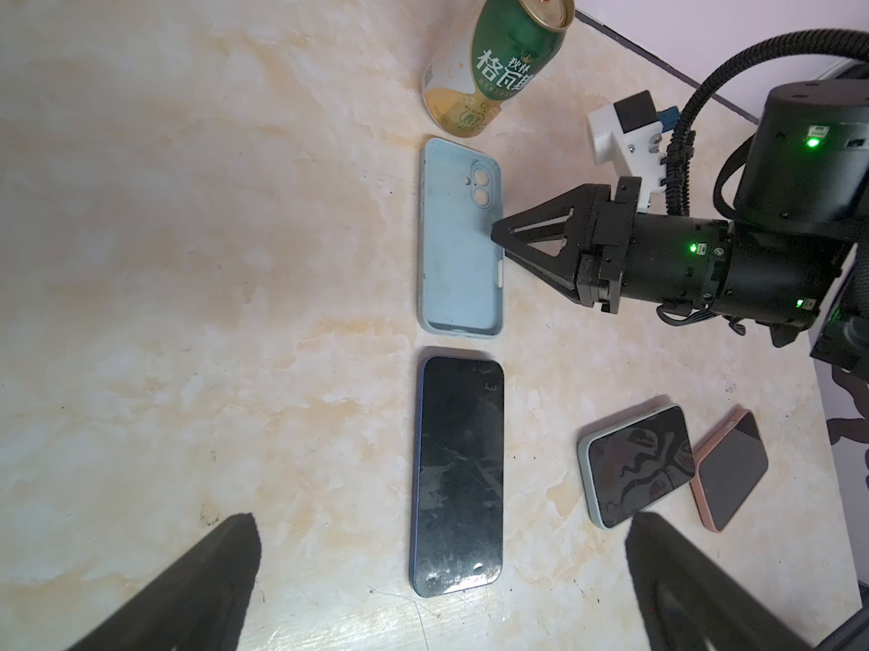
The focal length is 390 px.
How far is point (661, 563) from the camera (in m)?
0.086
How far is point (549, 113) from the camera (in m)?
0.406
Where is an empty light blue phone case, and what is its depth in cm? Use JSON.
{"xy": [460, 242], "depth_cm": 32.0}
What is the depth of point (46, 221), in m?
0.198
